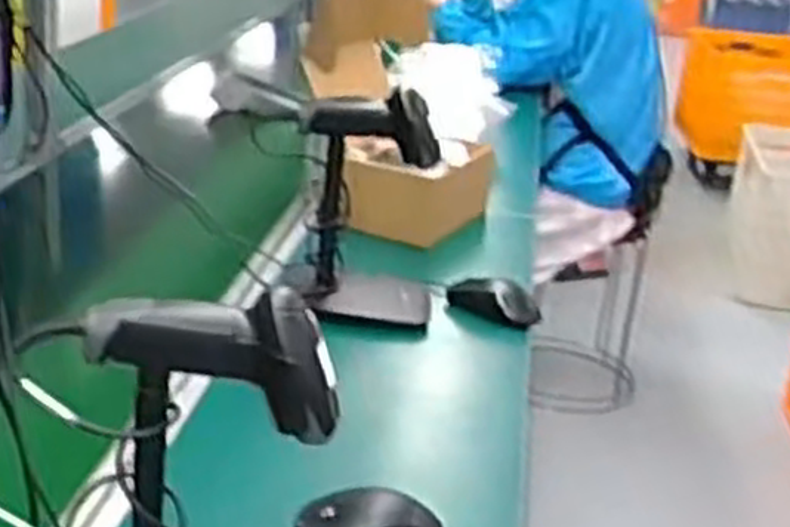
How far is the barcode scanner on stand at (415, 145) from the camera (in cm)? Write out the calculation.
Edge pixels: (392, 89), (392, 330)
Physical size ≈ 26.2 cm
Size in the image = 330 − 89 = 241 px
Focal length ≈ 1110 px
Distance from the camera = focal length × physical size ÷ size in the image = 1110 × 26.2 ÷ 241 = 120.7 cm
